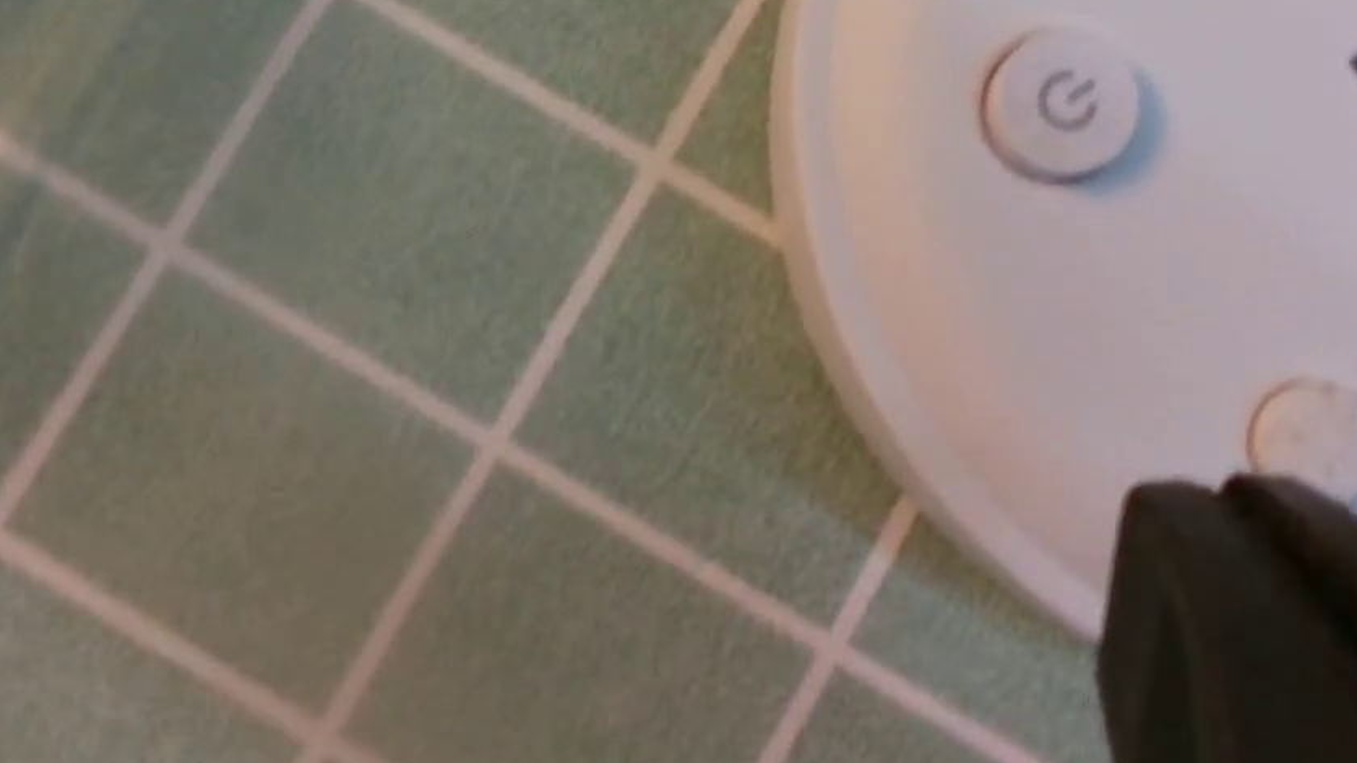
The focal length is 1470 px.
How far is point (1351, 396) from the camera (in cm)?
14.2
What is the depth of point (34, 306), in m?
0.176
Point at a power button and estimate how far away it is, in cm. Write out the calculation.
Location: (1062, 103)
Edges: (1007, 161), (1117, 50)
Span in the image = sqrt((1117 - 1007)^2 + (161 - 50)^2) = 156 px
Physical span ≈ 1.5 cm
Distance from the camera = focal length * physical span / span in the image = 1470 * 1.5 / 156 = 14.1 cm
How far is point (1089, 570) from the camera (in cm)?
14.4
